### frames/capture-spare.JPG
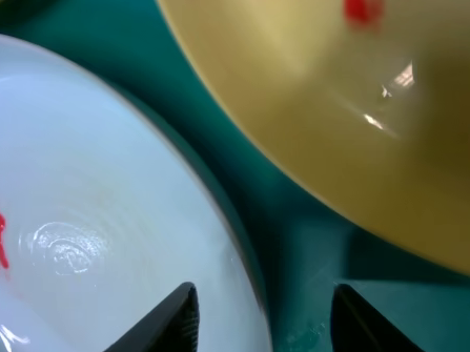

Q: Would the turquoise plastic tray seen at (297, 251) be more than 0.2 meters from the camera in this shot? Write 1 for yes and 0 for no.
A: 0
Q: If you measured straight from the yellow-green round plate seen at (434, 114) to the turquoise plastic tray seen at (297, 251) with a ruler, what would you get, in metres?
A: 0.054 meters
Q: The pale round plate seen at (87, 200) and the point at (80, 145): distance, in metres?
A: 0.020 meters
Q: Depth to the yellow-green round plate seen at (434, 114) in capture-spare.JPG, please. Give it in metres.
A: 0.079 meters
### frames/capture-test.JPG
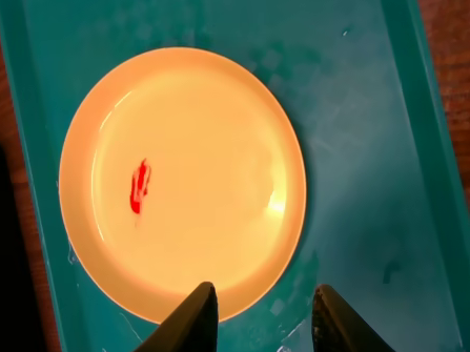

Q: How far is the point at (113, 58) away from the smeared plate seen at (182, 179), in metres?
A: 0.110 meters
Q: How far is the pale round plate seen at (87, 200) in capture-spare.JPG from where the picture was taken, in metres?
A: 0.128 meters
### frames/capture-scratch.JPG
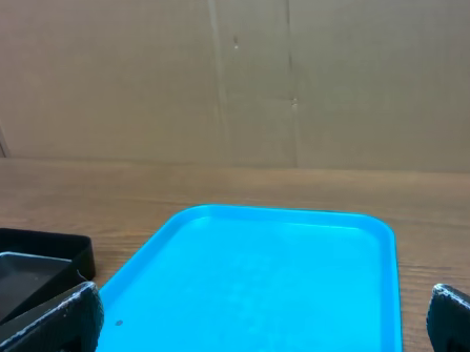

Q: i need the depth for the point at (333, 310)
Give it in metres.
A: 0.315 meters
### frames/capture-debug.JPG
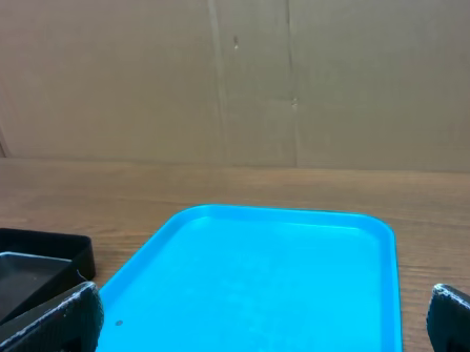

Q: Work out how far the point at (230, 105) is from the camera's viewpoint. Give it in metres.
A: 0.654 meters
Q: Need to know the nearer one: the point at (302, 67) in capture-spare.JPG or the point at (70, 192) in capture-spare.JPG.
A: The point at (302, 67) in capture-spare.JPG
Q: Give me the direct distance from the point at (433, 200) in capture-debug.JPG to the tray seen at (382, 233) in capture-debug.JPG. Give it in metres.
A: 0.131 meters
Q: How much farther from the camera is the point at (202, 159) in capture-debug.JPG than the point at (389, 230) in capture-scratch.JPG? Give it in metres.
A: 0.343 meters
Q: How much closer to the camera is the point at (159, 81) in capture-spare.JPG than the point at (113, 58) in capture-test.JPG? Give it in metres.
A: 0.164 meters
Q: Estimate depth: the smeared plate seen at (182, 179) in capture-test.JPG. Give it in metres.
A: 0.247 meters
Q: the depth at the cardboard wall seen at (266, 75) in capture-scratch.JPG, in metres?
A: 0.603 meters
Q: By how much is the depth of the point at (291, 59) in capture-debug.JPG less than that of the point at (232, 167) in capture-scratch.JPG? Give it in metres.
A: 0.117 meters
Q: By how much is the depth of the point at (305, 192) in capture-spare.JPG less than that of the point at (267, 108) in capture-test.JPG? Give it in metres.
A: 0.121 meters
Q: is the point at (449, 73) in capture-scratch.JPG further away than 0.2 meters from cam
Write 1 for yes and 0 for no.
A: 1
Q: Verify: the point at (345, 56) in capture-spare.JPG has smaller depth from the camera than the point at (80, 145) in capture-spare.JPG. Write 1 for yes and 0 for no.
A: 1
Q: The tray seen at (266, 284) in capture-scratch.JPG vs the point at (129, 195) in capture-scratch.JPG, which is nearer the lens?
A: The tray seen at (266, 284) in capture-scratch.JPG
